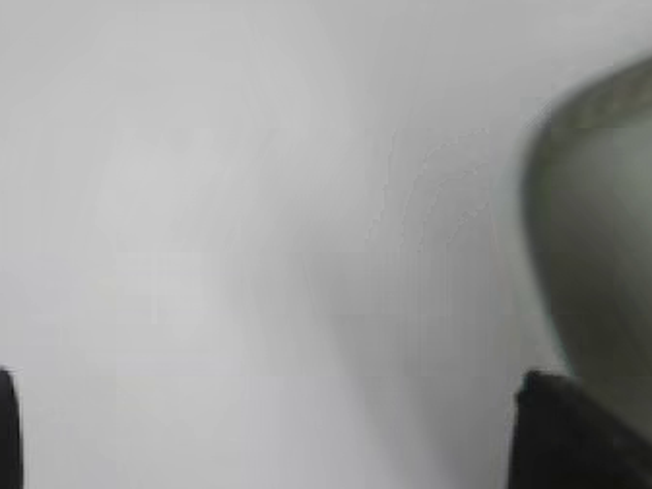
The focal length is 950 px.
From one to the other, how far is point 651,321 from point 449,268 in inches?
2.58

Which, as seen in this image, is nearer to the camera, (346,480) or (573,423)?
(573,423)

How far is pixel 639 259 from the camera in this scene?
1.048ft

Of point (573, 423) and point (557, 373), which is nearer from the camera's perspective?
point (573, 423)

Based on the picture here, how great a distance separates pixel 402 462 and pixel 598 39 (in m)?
0.15

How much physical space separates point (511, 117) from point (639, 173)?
0.145 feet

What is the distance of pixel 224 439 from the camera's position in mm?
321

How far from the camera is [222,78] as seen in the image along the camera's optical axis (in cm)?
31.8

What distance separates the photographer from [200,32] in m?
0.32

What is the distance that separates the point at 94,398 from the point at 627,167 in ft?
0.63

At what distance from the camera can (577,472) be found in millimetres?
101

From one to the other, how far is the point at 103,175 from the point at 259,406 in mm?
94

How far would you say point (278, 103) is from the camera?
1.045ft

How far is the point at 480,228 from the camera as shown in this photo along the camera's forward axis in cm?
31.9

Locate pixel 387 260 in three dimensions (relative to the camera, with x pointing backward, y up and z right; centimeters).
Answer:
(-31.9, -0.5, 2.0)

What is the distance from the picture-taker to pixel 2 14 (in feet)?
1.05

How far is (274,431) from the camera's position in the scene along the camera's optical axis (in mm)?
321

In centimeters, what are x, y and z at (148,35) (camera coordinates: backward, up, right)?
(-31.8, 7.1, -6.1)

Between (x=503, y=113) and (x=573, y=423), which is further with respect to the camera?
(x=503, y=113)

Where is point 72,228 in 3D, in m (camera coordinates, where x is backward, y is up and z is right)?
(-0.320, 0.006, -0.087)

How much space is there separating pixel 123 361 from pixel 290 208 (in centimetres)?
7.7
